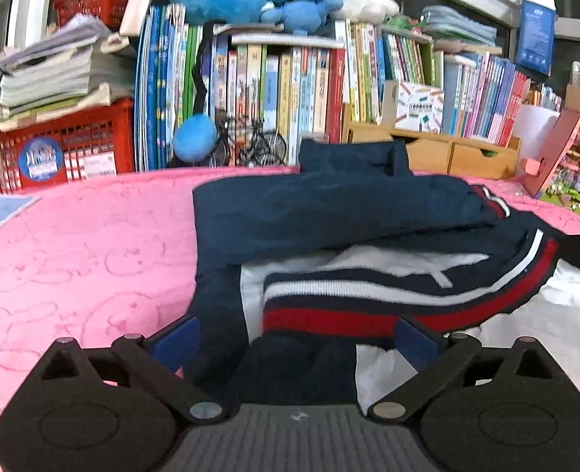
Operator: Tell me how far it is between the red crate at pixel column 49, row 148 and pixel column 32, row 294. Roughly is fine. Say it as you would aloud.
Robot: Three hundred twenty-eight millimetres
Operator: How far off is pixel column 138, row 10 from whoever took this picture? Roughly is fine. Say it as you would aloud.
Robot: Three hundred forty-three millimetres
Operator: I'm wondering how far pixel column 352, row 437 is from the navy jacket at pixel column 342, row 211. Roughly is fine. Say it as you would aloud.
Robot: Two hundred sixty-one millimetres
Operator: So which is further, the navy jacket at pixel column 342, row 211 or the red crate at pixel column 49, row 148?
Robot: The red crate
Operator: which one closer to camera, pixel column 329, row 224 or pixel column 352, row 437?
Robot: Pixel column 352, row 437
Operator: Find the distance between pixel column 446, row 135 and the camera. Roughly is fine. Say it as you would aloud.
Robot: Five hundred sixty-four millimetres
